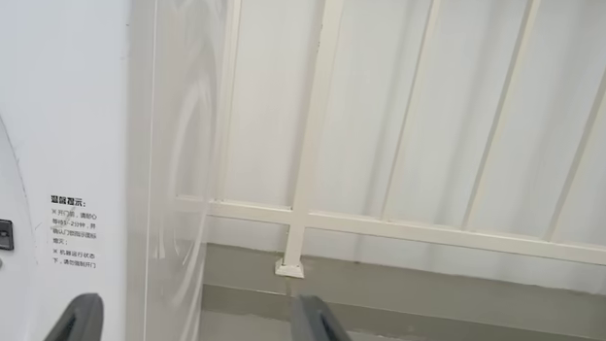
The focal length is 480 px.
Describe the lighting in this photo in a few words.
Bright, soft and even
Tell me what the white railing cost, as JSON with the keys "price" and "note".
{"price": null, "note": "The photo doesn't show what the railing cost."}
What's the depth to pixel (464,264)?
Relative to the camera, pixel (464,264) sits at a depth of 144cm.
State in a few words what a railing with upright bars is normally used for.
Keeping people from falling
Of the white washing machine at (47,28) and the white railing at (495,124), which is a longer way from the camera?
Out of the white washing machine at (47,28) and the white railing at (495,124), the one further from the camera is the white railing.
From the camera, how far is pixel (37,136)?
The camera is separated from pixel (37,136) by 26cm.
